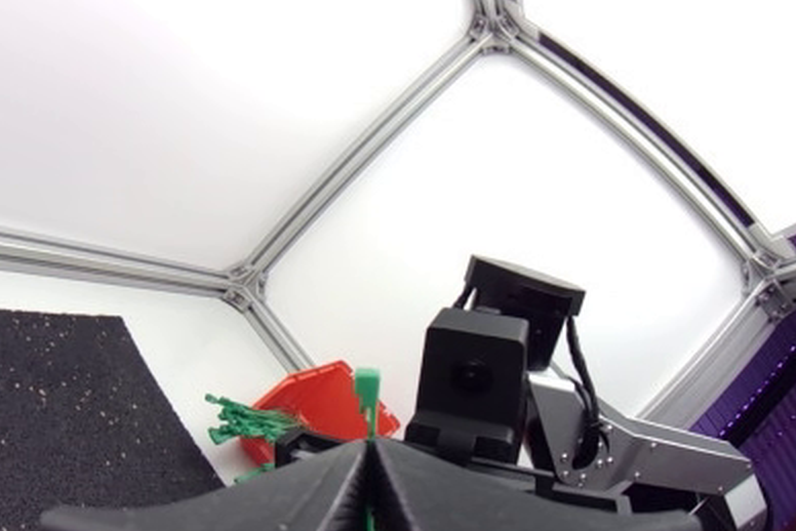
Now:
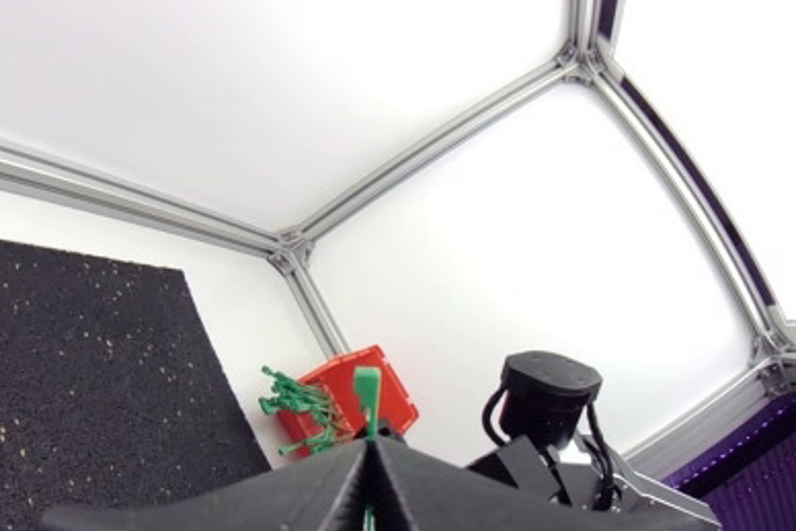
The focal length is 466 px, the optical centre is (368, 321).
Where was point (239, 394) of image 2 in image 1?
[192, 431]
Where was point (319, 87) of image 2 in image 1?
[224, 107]
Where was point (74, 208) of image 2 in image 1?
[5, 270]
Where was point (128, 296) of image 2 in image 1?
[61, 346]
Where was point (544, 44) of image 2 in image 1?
[453, 21]
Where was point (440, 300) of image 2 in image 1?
[402, 303]
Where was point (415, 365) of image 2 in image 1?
[391, 376]
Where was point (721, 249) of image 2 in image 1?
[686, 183]
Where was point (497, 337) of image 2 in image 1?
hidden
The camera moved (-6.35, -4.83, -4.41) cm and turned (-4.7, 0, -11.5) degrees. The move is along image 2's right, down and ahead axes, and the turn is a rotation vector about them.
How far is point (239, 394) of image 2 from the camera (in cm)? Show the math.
Match in image 1: (192, 431)
Lens distortion: too large to triangulate
Estimated depth ≈ 58.9 cm
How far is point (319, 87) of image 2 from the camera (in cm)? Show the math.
Match in image 1: (224, 107)
Lens distortion: too large to triangulate
Estimated depth ≈ 60.4 cm
